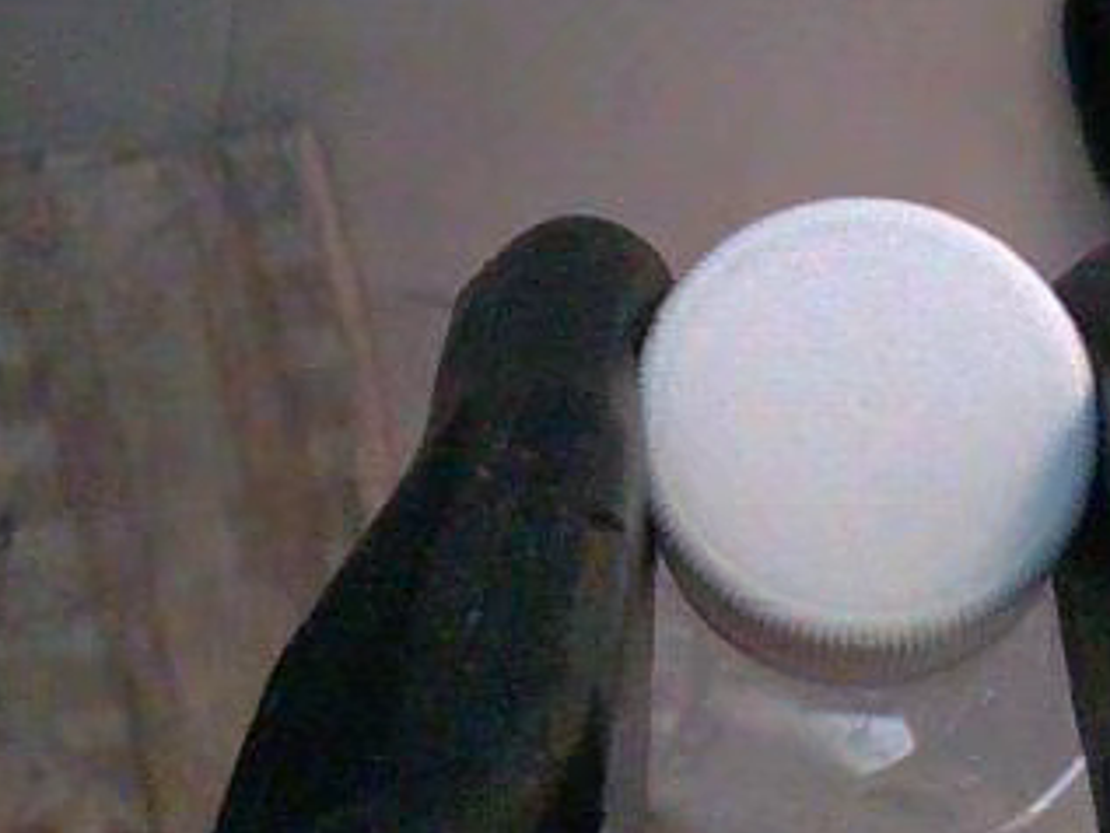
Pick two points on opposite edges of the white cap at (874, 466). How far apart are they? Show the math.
Real size ≈ 2.9 cm
Edges: (849, 202), (895, 676)
Size in pixels = √((895 - 849)² + (676 - 202)²) = 476 px
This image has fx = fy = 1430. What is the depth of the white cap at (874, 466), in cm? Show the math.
Depth = focal length × real size / size in pixels = 1430 × 2.9 / 476 = 8.7 cm
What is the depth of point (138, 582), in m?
0.684
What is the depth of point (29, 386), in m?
0.667
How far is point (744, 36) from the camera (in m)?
0.614
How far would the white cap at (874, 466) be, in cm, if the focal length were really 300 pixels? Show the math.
Depth = focal length × real size / size in pixels = 300 × 2.9 / 476 = 1.8 cm
